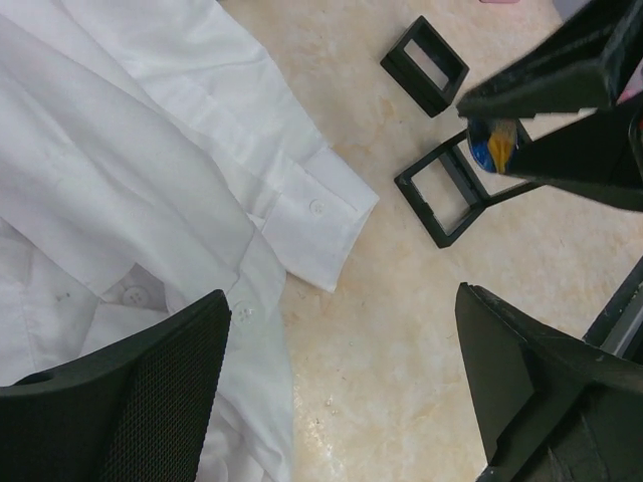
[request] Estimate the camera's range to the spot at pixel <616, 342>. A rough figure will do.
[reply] Close to 435mm.
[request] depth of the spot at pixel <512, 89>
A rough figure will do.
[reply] Around 190mm.
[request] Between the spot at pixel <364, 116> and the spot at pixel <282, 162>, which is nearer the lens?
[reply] I'd say the spot at pixel <282, 162>.
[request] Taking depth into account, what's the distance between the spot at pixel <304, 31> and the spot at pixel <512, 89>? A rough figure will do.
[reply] ~206mm
